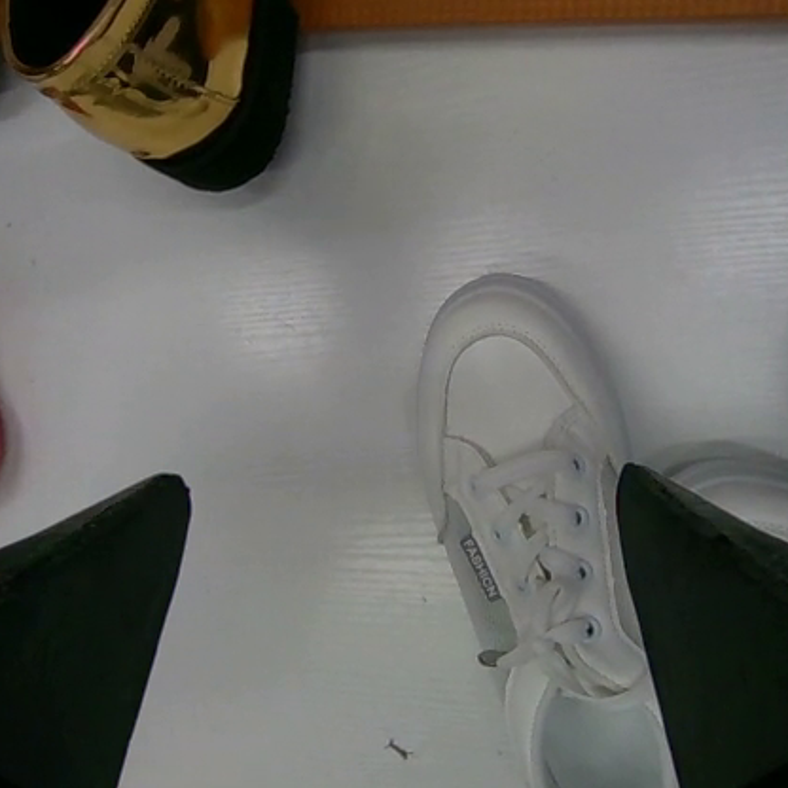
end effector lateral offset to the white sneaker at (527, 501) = right 4.3 cm
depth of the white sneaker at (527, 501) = 27.8 cm
